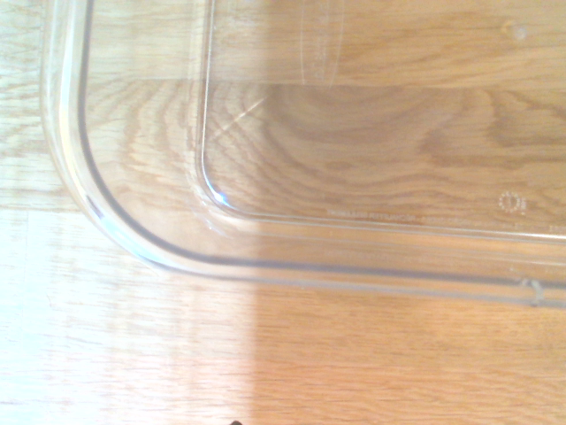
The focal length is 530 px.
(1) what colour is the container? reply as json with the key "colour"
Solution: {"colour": "clear"}
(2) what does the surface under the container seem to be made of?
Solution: wood, by the look of it
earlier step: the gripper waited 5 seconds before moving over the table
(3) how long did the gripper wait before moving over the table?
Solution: 5 seconds
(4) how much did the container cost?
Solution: i can't tell its price from a photo.
(5) distance from the container @ (132, 239) to point (416, 285)?
Solution: 14.8 centimeters
(6) Guess how far the container @ (132, 239) is from the lens.
Solution: 28.1 centimeters
